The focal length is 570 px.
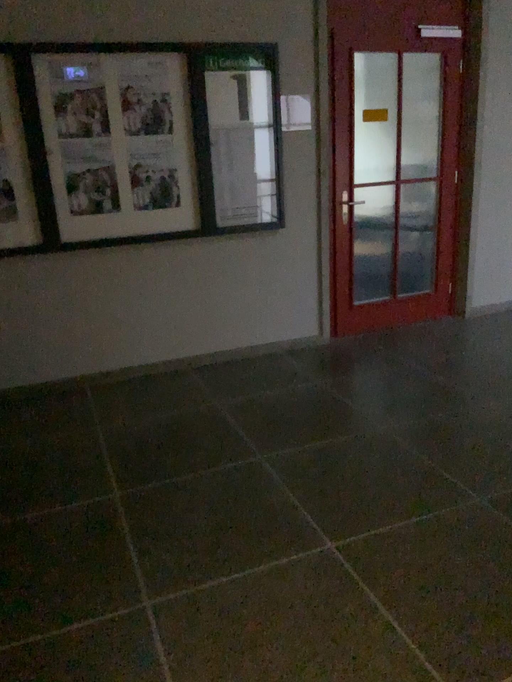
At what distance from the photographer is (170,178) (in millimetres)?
3562

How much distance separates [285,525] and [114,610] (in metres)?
0.70

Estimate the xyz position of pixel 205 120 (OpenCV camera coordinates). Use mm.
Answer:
(-308, -1330, 3547)

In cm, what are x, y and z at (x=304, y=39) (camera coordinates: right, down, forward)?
(31, -188, 364)

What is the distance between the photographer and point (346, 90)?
3879 mm

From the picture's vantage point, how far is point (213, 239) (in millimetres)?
3773

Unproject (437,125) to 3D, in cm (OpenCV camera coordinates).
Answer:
(136, -156, 425)

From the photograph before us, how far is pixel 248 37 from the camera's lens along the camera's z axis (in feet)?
11.5

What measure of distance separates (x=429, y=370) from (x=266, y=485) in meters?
1.60

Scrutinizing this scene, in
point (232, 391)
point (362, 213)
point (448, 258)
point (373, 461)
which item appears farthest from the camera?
point (448, 258)

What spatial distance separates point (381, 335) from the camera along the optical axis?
4324mm

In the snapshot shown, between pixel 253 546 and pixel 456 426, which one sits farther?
pixel 456 426

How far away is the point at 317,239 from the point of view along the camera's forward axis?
13.2 feet

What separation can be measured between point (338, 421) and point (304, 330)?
126cm

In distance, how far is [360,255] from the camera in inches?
170

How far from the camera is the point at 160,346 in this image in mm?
3830

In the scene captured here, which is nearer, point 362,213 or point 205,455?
point 205,455

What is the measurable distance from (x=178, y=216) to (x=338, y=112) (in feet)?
4.35

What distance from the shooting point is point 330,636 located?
5.52 feet

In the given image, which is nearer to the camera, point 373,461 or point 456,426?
point 373,461

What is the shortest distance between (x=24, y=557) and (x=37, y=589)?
0.20 m

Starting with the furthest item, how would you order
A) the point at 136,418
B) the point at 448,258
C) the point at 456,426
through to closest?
the point at 448,258 → the point at 136,418 → the point at 456,426

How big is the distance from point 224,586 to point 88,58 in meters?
2.86
